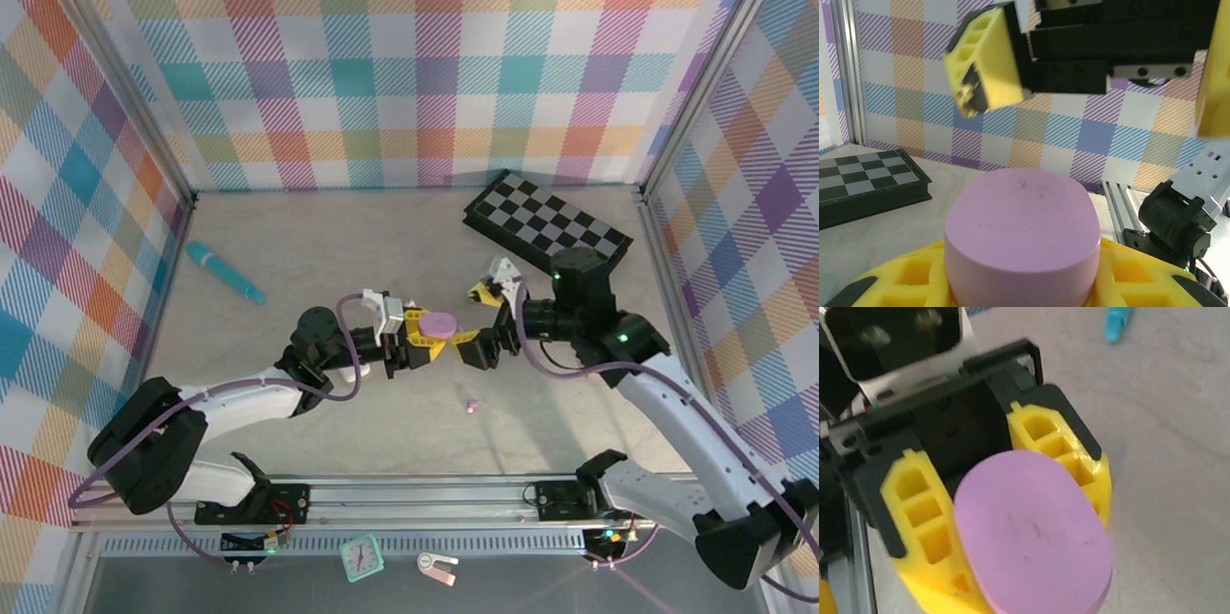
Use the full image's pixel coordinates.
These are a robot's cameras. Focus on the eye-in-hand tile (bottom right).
**Question:** How far past the fingertips, in the pointing direction, is the case at (x=1033, y=543)? Round it.
**Answer:** Roughly 3 centimeters.

